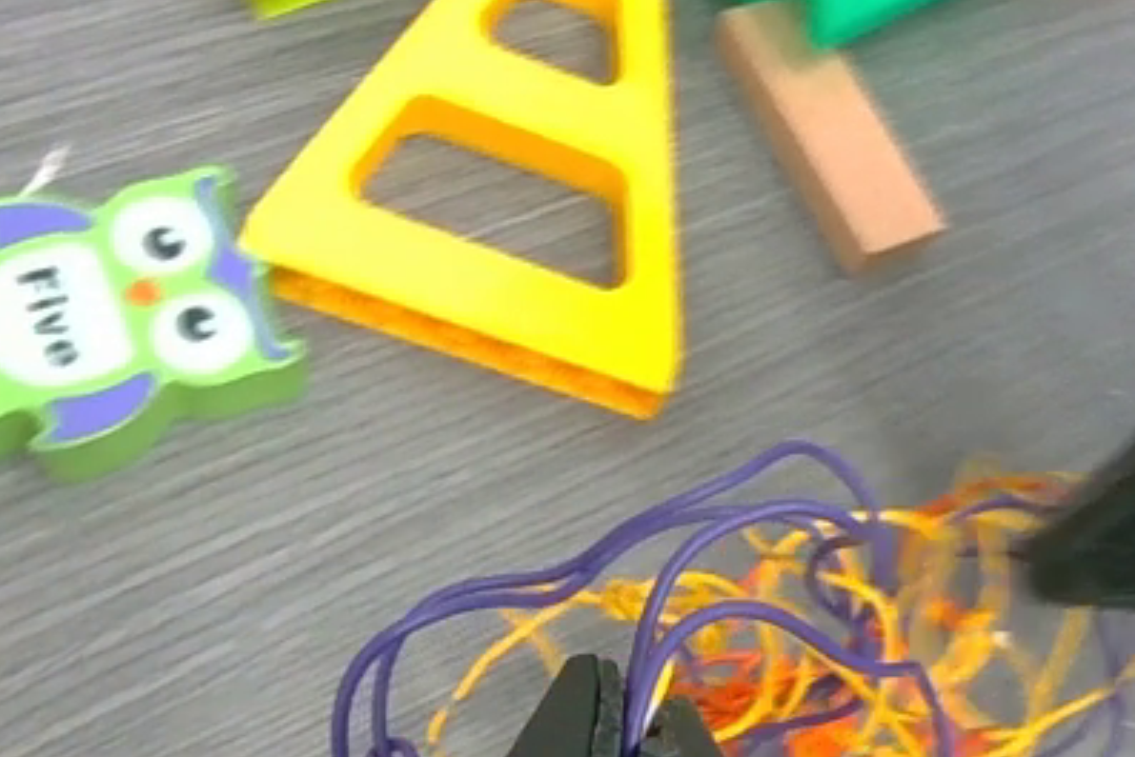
Q1. To move the view from the small wooden block @ (839, 149) over to the owl tile @ (90, 327), should the camera pan right or left?
A1. left

Q2. Suppose the owl tile @ (90, 327) is pushed on its left side, camera view. Does it slide toward the small wooden block @ (839, 149)?
A2. yes

